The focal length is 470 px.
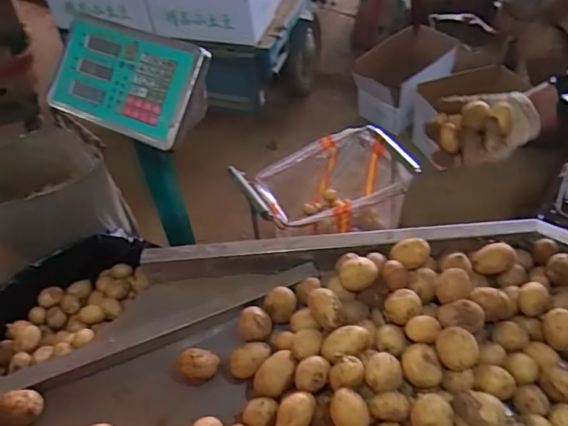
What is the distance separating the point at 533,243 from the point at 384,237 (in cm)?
20.4

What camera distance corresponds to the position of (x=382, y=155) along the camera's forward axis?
1.01m

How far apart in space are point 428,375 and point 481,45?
2.06 metres

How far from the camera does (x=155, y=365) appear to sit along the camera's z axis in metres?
0.59

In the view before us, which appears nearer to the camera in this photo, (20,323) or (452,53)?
(20,323)

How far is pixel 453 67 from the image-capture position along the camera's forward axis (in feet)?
6.26

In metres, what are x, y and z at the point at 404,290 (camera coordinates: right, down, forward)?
(0.146, 0.095, 0.560)

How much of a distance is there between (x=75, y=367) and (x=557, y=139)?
161.8 centimetres

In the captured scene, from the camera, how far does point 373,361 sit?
49.2 centimetres

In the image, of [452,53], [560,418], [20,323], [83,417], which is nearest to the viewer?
[560,418]

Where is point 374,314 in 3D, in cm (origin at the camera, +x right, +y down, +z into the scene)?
(11.8, 13.2, 59.9)

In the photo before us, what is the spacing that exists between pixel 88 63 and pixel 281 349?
507 millimetres

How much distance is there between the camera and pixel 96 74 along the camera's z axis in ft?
2.42

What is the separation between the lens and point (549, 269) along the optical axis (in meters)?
0.58

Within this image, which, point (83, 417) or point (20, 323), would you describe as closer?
point (83, 417)

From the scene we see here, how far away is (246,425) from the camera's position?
0.51 meters

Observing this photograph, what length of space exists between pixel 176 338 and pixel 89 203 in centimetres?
64.6

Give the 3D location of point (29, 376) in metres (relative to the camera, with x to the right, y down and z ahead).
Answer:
(-0.298, 0.195, 0.578)

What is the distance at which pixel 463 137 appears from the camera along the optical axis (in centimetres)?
60.3

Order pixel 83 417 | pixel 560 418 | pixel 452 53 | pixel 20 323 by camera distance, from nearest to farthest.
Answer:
pixel 560 418, pixel 83 417, pixel 20 323, pixel 452 53

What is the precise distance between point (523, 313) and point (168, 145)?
52.0cm

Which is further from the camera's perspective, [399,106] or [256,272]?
[399,106]

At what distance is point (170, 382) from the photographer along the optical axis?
57.9cm
